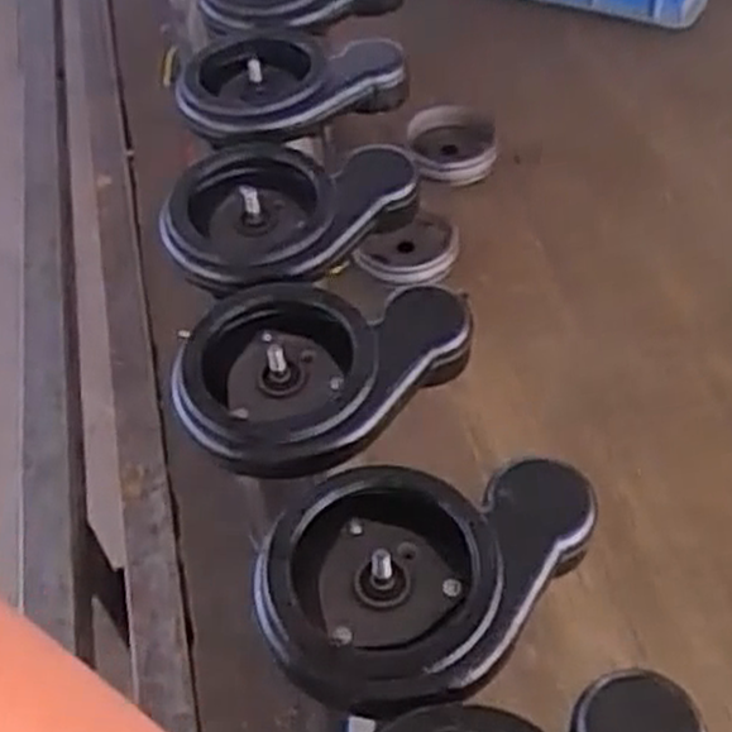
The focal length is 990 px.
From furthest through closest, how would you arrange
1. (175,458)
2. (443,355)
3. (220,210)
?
(175,458), (220,210), (443,355)

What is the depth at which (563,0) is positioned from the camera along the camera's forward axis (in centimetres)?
105.7

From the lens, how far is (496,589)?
17.87 inches

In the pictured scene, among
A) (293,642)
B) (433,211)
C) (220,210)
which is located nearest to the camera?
(293,642)

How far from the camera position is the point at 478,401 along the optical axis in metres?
0.756

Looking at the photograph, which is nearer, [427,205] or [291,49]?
[291,49]

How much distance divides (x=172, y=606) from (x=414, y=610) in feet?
0.793

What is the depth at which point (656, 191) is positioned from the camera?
2.973ft

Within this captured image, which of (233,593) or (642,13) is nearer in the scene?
(233,593)

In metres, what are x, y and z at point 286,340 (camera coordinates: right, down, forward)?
(-0.047, -0.015, 0.576)

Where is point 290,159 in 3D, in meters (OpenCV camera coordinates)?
(-0.051, -0.137, 0.652)

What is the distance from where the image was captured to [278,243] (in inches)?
24.64

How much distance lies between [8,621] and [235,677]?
1.087 feet

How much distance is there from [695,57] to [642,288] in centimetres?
38.9

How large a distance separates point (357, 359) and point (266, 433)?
6.7cm

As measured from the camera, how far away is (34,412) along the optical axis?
74.5 cm

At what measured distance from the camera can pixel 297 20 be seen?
79.0 centimetres

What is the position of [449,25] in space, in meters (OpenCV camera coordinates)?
(0.088, -0.359, 1.029)

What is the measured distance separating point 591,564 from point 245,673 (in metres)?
0.232

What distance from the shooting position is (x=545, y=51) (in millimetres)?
1026

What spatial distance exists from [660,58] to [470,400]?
0.520 metres

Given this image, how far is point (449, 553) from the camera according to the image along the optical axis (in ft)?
1.624

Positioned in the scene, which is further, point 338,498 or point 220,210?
point 220,210
